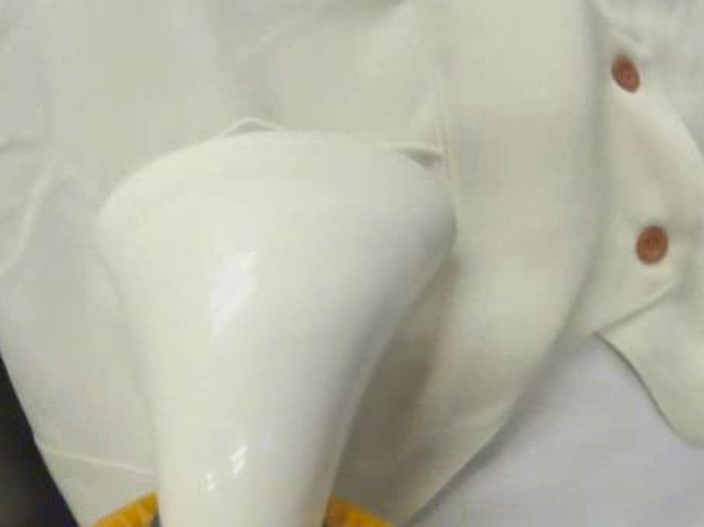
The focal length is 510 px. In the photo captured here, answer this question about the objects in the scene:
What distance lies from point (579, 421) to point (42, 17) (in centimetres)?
33.2

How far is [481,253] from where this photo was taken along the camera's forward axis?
0.196 metres

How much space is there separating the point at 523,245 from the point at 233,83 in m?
0.132

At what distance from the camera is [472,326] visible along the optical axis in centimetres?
19.4

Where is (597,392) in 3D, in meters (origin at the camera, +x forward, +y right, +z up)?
(0.235, 0.130, -0.072)

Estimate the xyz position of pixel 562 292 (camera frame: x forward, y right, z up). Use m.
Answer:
(0.200, 0.088, -0.012)

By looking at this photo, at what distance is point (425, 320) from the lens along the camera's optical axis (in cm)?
19.3

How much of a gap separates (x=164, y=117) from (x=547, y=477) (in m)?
0.258

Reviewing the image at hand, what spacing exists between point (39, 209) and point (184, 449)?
14.4cm

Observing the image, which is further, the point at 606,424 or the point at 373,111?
the point at 606,424

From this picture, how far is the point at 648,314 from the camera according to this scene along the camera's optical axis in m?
0.230

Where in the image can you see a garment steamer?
[259,331]

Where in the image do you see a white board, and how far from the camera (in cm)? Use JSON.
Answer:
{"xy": [579, 501], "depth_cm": 22.6}

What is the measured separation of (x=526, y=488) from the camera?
8.73 inches

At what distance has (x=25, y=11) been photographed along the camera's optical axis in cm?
16.5

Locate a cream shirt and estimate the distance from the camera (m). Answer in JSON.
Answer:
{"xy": [236, 19], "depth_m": 0.172}

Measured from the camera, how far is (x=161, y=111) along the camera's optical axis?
17.8cm

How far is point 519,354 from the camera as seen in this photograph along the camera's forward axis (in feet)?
0.645
